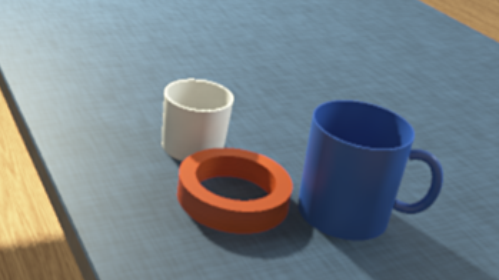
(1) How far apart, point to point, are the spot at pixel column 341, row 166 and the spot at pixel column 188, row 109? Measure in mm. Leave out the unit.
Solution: 165
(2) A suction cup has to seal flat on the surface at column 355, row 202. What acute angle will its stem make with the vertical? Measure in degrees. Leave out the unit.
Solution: 88
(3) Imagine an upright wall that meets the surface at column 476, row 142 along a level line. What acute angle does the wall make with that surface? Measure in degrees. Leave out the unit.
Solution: 90
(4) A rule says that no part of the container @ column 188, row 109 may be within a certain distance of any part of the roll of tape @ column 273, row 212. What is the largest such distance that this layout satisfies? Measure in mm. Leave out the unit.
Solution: 11
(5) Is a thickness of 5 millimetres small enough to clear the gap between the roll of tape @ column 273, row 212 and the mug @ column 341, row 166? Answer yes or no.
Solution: yes
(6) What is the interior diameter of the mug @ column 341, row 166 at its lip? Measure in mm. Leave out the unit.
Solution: 87
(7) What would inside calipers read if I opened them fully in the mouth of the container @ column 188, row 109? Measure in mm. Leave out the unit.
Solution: 67
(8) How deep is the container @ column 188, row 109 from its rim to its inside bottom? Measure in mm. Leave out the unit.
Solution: 54
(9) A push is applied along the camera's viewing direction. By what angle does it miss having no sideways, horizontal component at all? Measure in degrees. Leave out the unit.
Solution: 61
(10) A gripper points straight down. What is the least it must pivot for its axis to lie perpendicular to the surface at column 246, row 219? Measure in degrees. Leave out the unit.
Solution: 89
